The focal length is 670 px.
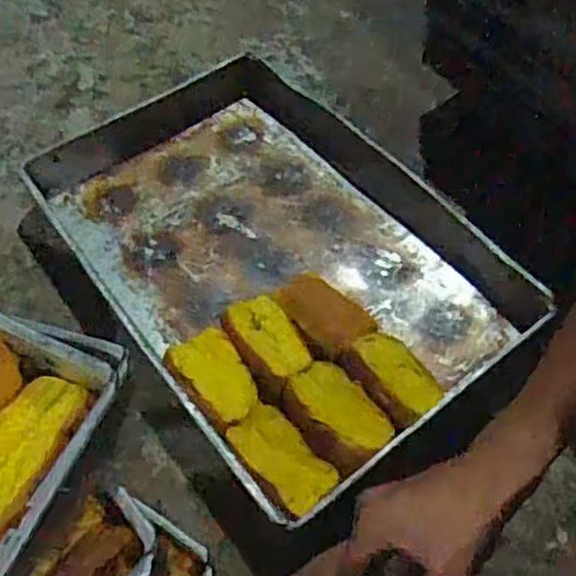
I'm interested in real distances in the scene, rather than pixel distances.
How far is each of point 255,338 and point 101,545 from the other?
1.230 feet

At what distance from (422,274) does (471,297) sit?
0.067 metres

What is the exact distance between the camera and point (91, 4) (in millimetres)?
1123

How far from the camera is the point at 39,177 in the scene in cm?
91.7

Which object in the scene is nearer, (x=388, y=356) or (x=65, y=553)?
(x=65, y=553)

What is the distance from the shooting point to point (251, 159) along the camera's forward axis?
38.11 inches

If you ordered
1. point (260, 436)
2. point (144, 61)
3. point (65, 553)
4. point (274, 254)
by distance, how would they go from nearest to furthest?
point (65, 553), point (260, 436), point (274, 254), point (144, 61)

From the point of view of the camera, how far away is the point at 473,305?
81.5 cm

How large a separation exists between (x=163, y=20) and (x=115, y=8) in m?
0.083

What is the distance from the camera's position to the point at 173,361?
0.756m

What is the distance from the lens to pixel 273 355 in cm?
75.6

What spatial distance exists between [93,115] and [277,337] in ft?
1.704

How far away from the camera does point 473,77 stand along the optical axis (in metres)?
0.573

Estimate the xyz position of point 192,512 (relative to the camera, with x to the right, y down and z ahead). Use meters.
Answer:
(-0.099, 0.231, 0.704)

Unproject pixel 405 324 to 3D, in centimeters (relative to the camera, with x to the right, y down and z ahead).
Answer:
(14.0, 4.3, 80.6)

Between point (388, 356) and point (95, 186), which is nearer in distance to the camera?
point (388, 356)

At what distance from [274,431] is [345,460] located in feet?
0.261

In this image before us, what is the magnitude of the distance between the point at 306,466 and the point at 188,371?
0.167 m

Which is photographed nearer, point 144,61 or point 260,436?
point 260,436

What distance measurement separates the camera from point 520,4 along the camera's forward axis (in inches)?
19.03

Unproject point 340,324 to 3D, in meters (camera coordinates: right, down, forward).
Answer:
(0.060, 0.042, 0.783)

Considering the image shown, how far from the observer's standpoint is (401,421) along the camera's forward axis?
0.721 meters

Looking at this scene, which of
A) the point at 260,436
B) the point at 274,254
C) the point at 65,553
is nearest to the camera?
the point at 65,553
